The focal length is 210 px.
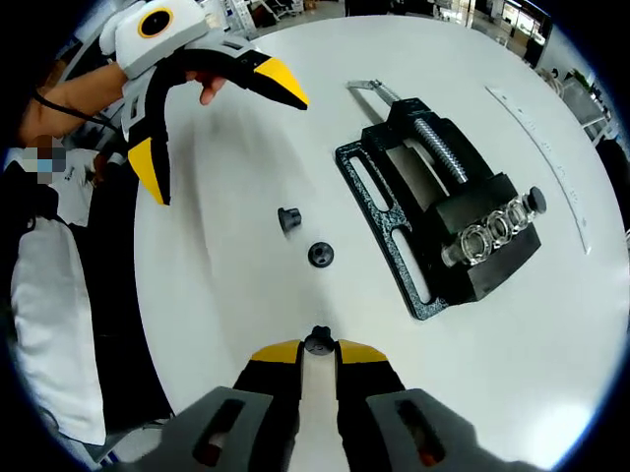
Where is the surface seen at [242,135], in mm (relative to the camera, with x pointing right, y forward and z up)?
(-84, 200, 121)

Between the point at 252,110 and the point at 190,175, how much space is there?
109mm

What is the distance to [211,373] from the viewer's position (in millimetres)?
141

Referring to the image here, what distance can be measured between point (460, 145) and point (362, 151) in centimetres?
8.8

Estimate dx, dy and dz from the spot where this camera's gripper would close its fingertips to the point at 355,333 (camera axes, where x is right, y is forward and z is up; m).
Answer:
(0.022, 0.009, -0.002)

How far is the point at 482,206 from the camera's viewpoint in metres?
0.10

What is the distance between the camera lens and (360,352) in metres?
0.09

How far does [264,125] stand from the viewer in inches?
7.79

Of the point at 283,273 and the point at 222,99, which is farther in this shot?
the point at 222,99

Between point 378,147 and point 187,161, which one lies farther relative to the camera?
point 187,161

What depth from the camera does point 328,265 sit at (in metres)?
0.15

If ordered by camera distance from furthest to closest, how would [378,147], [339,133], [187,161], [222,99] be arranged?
1. [222,99]
2. [187,161]
3. [339,133]
4. [378,147]

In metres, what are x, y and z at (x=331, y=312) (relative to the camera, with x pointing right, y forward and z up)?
(0.009, 0.141, -0.049)

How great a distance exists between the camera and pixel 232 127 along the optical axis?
0.21 metres

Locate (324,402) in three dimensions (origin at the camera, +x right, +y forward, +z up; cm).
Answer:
(0.5, 12.3, -12.1)

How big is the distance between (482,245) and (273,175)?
17.0 centimetres

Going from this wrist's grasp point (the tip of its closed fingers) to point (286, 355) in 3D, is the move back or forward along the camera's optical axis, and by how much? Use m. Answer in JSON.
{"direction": "back", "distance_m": 0.041}

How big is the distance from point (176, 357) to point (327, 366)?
152 millimetres

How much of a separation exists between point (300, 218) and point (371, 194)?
0.193 ft

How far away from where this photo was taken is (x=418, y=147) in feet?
0.45

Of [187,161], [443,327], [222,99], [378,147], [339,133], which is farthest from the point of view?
[222,99]

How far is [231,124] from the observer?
210 mm

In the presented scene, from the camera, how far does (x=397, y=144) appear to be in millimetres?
142

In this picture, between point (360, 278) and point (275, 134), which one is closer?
point (360, 278)

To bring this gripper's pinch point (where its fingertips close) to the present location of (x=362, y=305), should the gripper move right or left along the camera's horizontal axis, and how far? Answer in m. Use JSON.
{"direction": "right", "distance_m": 0.027}

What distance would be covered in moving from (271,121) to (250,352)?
0.23 m

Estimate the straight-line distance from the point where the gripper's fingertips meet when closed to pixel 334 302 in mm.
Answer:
27
